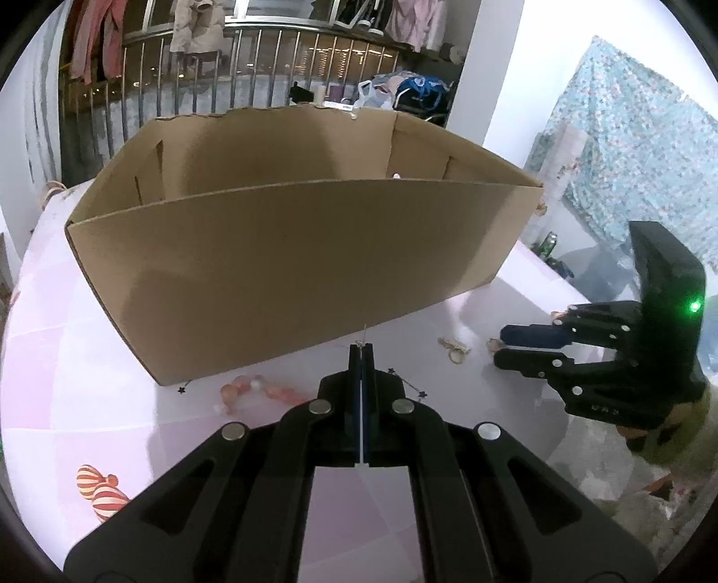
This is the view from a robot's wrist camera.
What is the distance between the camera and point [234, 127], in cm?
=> 22
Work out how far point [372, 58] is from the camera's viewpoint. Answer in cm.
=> 172
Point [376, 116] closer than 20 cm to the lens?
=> no
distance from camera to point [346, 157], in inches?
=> 12
